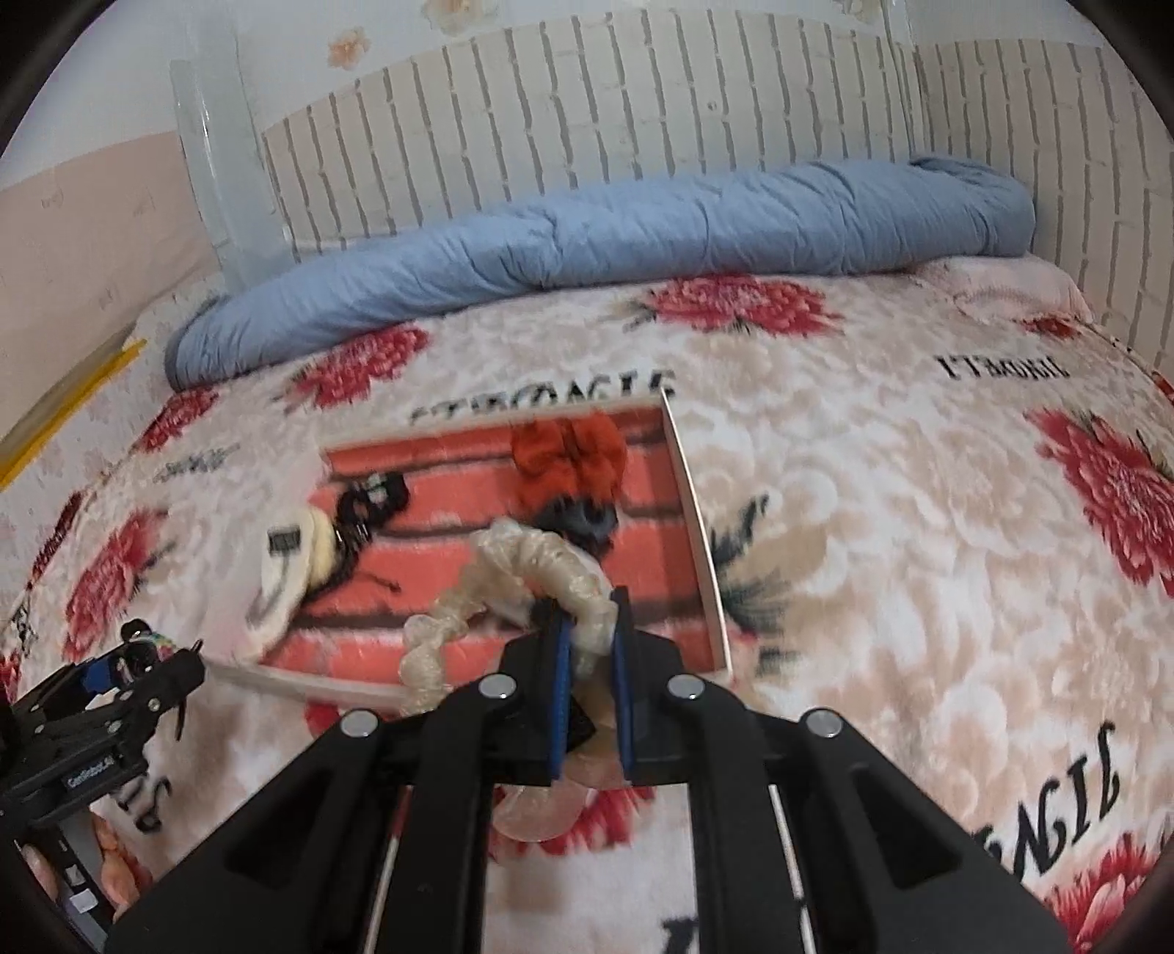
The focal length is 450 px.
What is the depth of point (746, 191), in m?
0.640
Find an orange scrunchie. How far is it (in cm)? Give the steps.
Position in the image: (577, 455)
Opposite edges: (518, 470), (625, 454)
Size in the image = sqrt((625 - 518)^2 + (470 - 454)^2) = 108 px
True size: about 7.2 cm
Distance = focal length * true size / size in the image = 450 * 7.2 / 108 = 30.0 cm
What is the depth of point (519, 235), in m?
0.661
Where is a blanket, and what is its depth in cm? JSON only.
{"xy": [935, 475], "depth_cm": 26.7}
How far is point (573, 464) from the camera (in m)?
0.303
